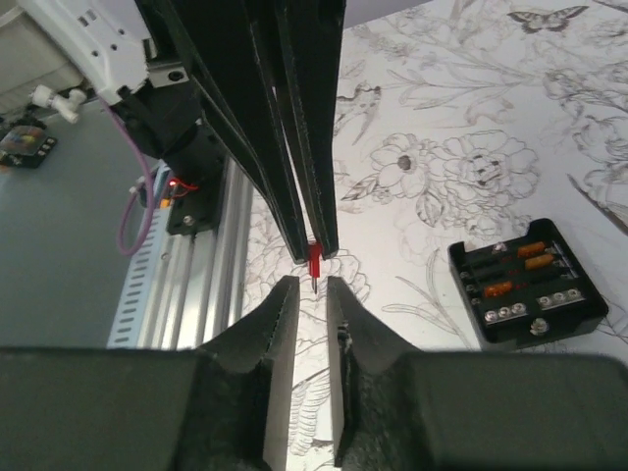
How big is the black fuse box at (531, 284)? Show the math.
Physical size ≈ 8.8 cm
Edges: (465, 304), (583, 270)
Size in the image = sqrt((583 - 465)^2 + (304 - 270)^2) = 123 px
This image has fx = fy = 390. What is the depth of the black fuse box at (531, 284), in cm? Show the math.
Distance from the camera = focal length * physical size / size in the image = 390 * 8.8 / 123 = 27.9 cm
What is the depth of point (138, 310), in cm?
42.7
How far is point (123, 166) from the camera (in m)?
0.597
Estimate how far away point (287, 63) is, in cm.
11.0
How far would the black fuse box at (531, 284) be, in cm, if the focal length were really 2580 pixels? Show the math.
Distance from the camera = focal length * physical size / size in the image = 2580 * 8.8 / 123 = 184.6 cm
